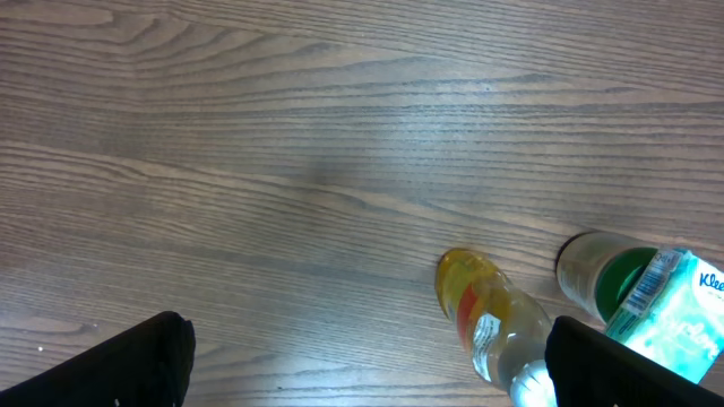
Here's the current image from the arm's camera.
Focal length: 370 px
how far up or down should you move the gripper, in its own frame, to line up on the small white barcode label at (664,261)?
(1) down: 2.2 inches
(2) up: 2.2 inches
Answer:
1
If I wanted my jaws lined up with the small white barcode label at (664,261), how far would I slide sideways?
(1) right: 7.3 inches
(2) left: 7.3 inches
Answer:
1
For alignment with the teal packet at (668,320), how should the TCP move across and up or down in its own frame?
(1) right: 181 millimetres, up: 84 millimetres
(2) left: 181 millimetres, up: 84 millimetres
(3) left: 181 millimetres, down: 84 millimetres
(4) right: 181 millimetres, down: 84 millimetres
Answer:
4
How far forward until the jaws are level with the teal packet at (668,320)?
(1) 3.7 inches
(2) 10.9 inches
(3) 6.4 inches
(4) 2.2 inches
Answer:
1
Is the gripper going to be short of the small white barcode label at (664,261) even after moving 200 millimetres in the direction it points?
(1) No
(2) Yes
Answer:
1
